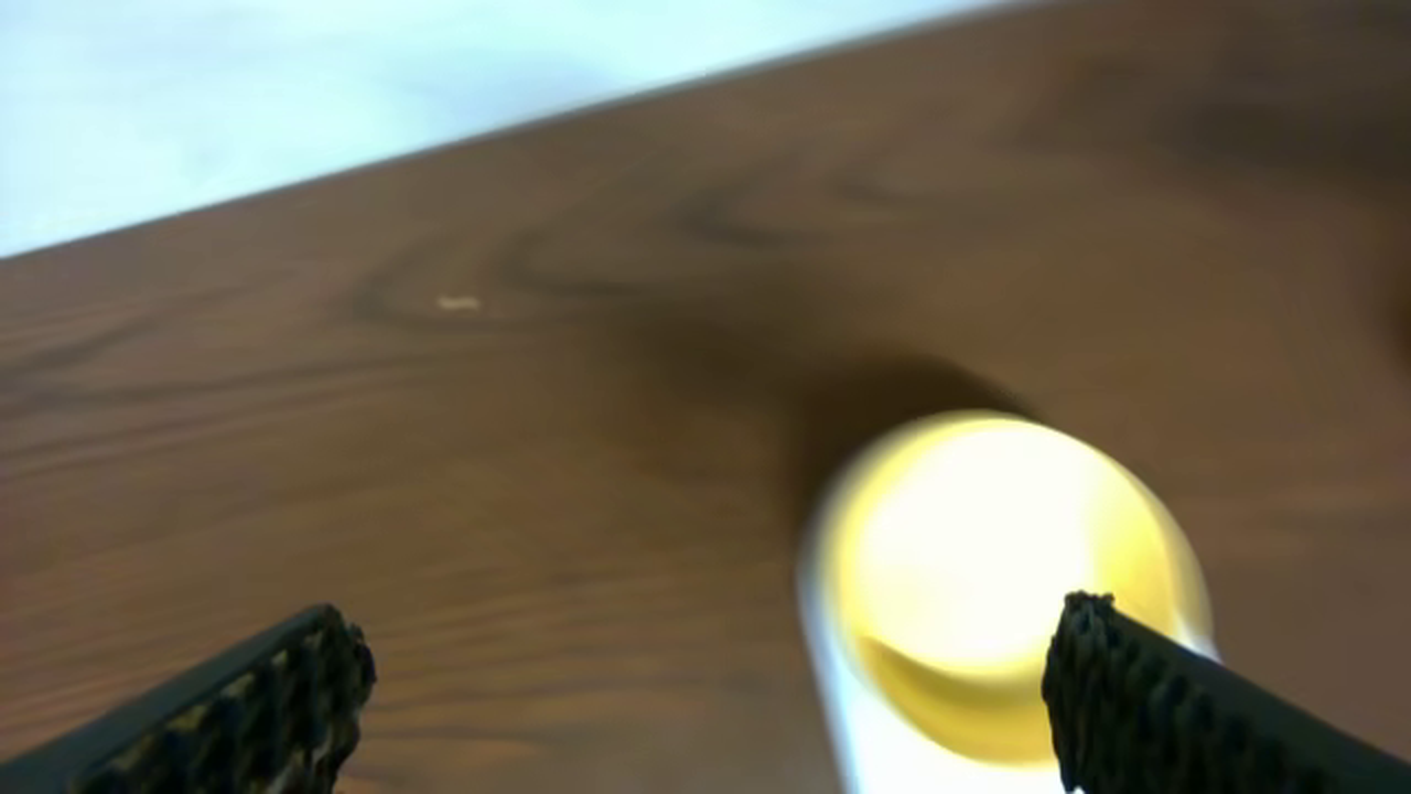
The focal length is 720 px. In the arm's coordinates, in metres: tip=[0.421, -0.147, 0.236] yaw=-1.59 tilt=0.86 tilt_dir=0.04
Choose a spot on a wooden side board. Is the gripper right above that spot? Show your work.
Wooden side board: at (404, 393)
Going straight down, the gripper lands at: (743, 686)
Offset right in the image ≈ -0.176 m
Offset up in the image ≈ 0.141 m
Image right, in the arm's axes = (cos(yaw), sin(yaw)) = (cos(-1.59), sin(-1.59)) = (-0.019, -1.000)
Image up, in the arm's axes = (-sin(yaw), cos(yaw)) = (1.000, -0.019)
Move = offset right × image right + offset up × image up = -0.176 × (-0.019, -1.000) + 0.141 × (1.000, -0.019) = (0.144, 0.173) m
Goal = tip + move = (0.421, -0.147) + (0.144, 0.173) = (0.565, 0.026) m
Distance to move = √(0.144² + 0.173²) = 0.225 m
Lined up (within 0.02 m)? 0.225 ≥ 0.02, so no
